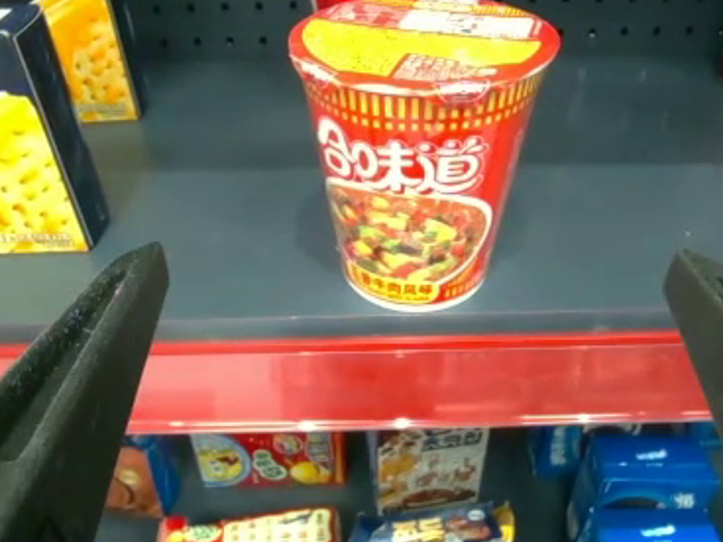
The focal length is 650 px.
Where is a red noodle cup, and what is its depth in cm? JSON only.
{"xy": [419, 63], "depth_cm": 19.8}
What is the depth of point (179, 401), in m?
0.25
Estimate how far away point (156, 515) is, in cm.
58.5
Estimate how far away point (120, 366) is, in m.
0.10
